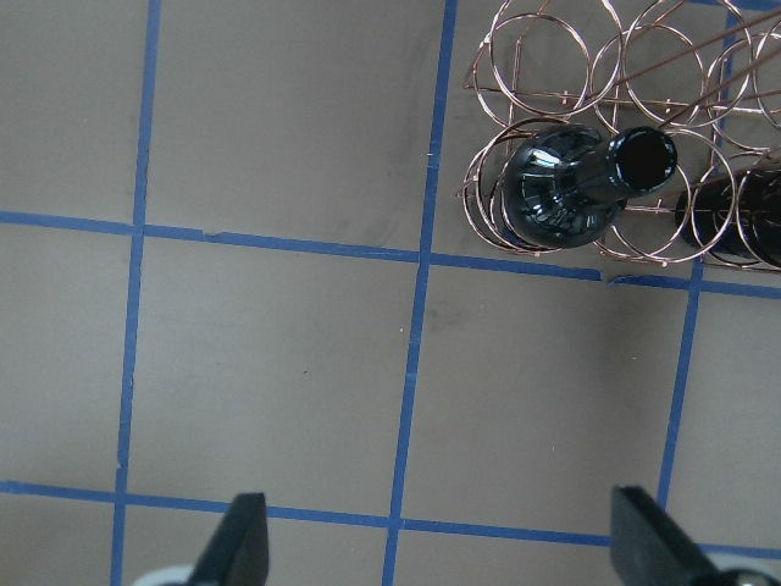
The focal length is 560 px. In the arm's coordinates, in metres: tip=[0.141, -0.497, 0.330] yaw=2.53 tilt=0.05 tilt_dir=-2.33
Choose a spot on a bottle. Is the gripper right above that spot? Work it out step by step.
Bottle: pixel (570, 180)
Going straight down, the gripper lands at: (405, 344)
Error right in the image ≈ 0.080 m
Error up in the image ≈ 0.110 m
Image right, in the arm's axes = (cos(yaw), sin(yaw)) = (cos(2.53), sin(2.53)) = (-0.819, 0.574)
Image up, in the arm's axes = (-sin(yaw), cos(yaw)) = (-0.574, -0.819)
Move = error right × image right + error up × image up = 0.080 × (-0.819, 0.574) + 0.110 × (-0.574, -0.819) = (-0.129, -0.044) m
New position = tip + move = (0.141, -0.497) + (-0.129, -0.044) = (0.012, -0.541) m
Distance to move = √((-0.129)² + (-0.044)²) = 0.136 m
Lined up (within 0.02 m)? 0.136 ≥ 0.02, so no
